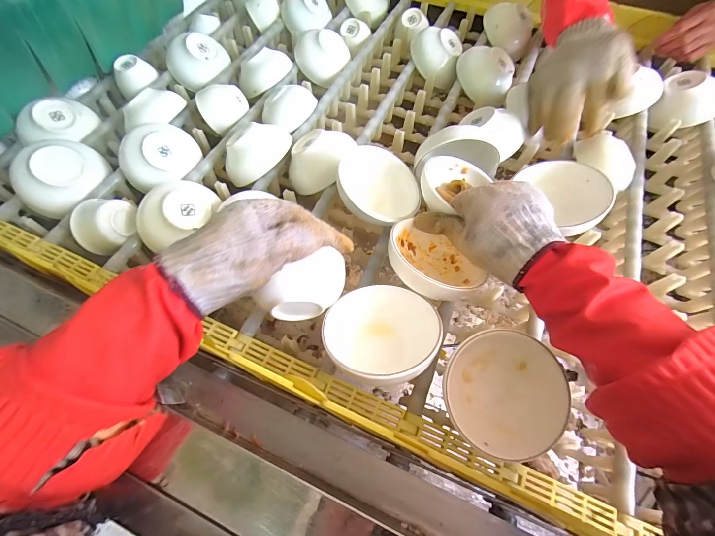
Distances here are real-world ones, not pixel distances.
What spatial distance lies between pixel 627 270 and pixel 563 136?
0.657 feet

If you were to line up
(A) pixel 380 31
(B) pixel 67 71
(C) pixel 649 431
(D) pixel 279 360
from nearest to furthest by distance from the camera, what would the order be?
(C) pixel 649 431 < (D) pixel 279 360 < (B) pixel 67 71 < (A) pixel 380 31

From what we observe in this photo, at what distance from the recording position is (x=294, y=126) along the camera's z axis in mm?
534

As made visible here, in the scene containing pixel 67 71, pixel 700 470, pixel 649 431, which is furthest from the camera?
pixel 67 71

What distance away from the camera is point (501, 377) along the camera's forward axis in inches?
13.38

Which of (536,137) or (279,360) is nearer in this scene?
(279,360)

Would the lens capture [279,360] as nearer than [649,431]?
No

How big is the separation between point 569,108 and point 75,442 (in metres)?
0.616

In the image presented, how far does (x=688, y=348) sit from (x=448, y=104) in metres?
0.495

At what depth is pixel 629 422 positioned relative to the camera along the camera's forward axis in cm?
24.6

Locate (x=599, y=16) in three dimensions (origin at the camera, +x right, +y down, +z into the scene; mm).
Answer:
(349, -363, 479)

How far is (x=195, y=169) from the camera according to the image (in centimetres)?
50.3

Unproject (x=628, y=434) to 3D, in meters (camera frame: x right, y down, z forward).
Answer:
(0.204, 0.126, 0.250)

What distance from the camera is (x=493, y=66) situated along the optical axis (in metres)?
0.581

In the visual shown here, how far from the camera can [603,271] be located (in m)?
0.281

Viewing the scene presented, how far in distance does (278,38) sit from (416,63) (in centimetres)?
31.0

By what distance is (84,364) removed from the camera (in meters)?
0.214

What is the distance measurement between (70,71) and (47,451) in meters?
0.642

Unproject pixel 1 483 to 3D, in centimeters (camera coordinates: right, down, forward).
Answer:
(-20.2, 12.2, 18.8)

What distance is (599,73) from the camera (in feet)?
1.388

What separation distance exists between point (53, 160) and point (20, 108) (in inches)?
6.05

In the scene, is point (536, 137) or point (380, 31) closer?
point (536, 137)

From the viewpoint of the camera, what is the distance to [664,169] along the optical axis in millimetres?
567
